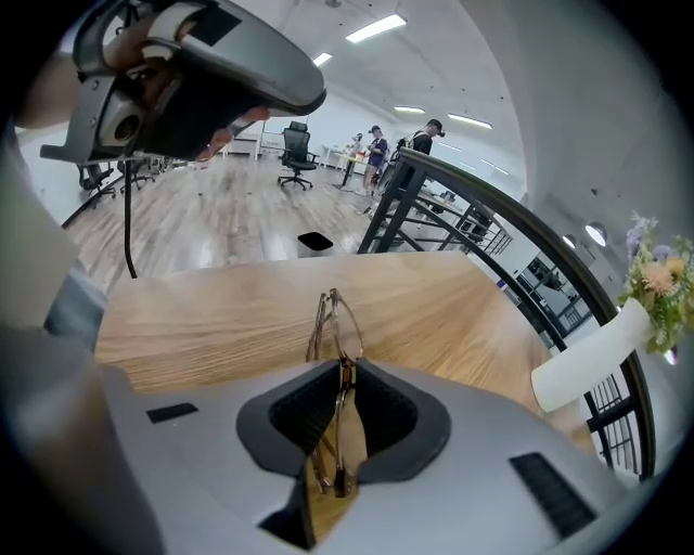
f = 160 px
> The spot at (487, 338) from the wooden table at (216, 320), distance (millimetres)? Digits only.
365
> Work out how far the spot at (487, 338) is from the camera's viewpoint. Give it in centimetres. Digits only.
21.5
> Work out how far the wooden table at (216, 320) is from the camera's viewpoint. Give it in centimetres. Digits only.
11.6
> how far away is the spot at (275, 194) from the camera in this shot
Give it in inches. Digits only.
87.9
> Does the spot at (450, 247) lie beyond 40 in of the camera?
yes
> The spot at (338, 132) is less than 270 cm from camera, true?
no
